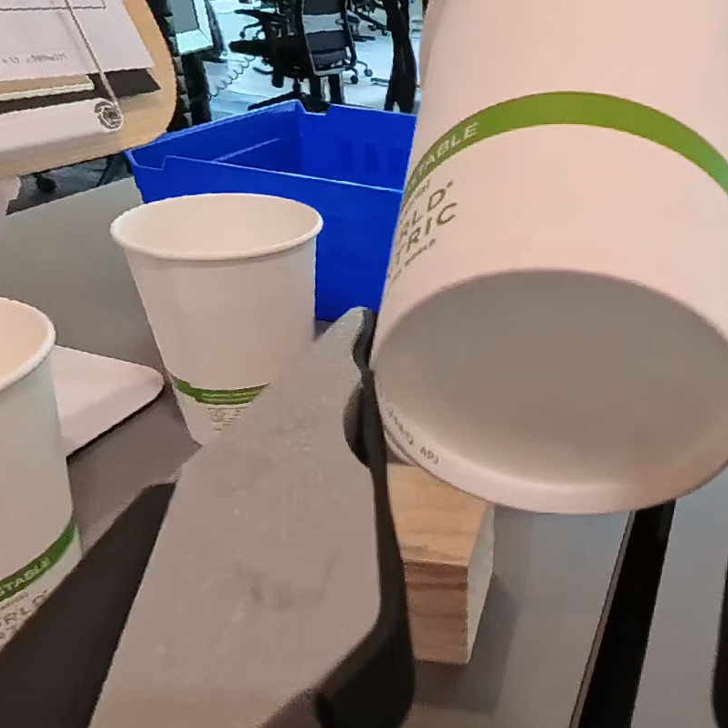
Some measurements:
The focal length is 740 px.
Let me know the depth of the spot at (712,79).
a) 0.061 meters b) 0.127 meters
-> b
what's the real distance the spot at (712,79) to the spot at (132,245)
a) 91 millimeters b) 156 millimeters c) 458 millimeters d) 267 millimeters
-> d
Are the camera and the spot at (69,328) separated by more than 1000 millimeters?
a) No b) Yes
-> a
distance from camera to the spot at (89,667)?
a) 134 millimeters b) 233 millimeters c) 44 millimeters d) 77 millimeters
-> d
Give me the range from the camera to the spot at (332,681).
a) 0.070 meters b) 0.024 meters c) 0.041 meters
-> a
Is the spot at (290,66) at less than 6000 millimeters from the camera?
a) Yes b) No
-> a
